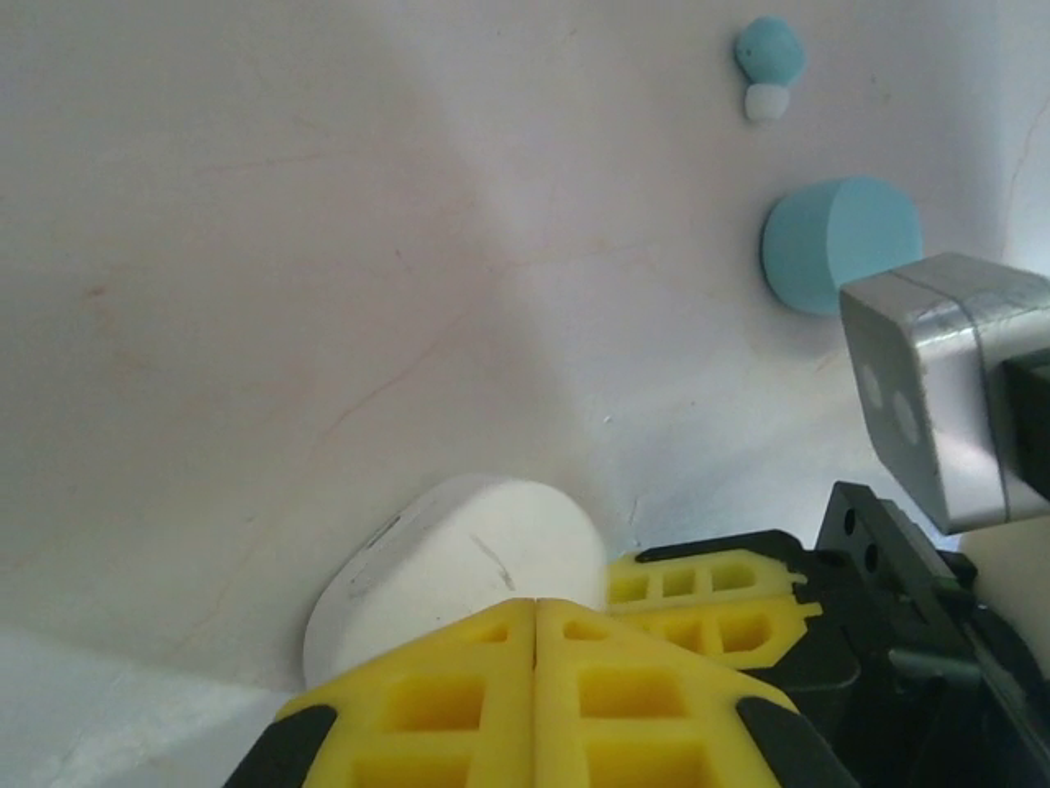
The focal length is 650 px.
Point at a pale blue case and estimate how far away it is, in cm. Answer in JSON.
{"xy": [837, 245], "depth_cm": 18.1}
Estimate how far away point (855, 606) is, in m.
0.123
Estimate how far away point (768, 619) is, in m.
0.125
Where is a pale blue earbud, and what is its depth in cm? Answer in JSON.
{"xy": [770, 46], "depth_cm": 17.9}
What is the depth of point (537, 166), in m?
0.148
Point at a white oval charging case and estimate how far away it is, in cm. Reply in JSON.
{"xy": [461, 557], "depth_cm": 11.1}
